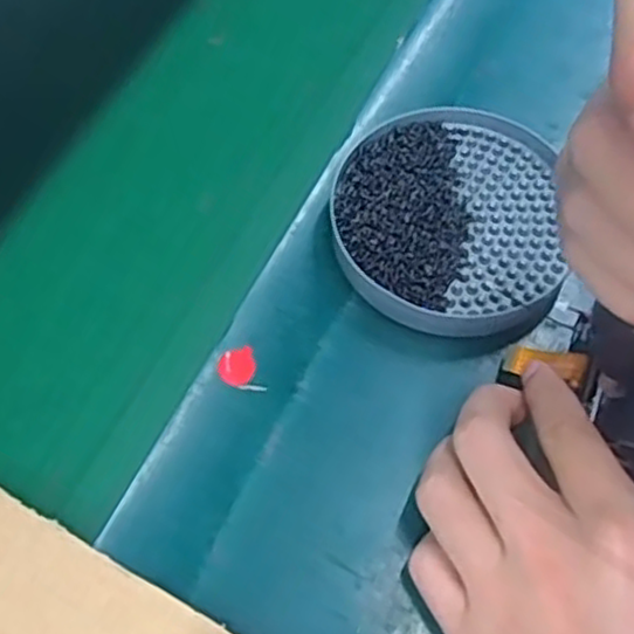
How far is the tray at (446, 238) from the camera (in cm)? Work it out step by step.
Edges: (328, 220), (557, 220)
True span ≈ 10.8 cm
Span in pixels = 557 − 328 = 229 px
Focal length ≈ 800 px
Depth = focal length × true span ÷ span in pixels = 800 × 10.8 ÷ 229 = 37.7 cm
